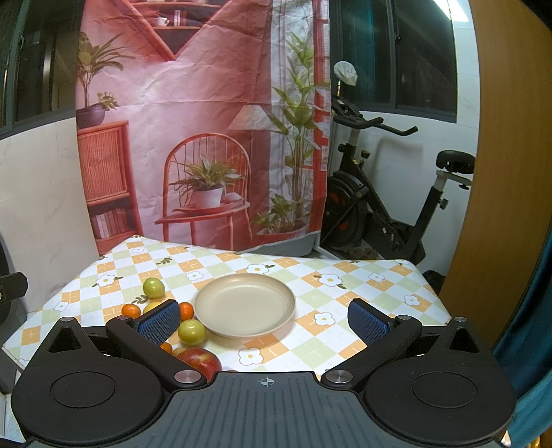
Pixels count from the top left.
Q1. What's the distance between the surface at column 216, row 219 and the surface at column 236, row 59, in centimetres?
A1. 75.4 cm

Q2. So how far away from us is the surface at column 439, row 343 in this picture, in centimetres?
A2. 6.3 cm

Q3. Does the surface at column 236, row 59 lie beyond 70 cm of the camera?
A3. Yes

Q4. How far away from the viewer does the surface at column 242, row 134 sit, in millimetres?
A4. 1090 mm

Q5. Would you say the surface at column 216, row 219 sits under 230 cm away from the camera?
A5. Yes

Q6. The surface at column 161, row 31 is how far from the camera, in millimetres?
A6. 706 mm

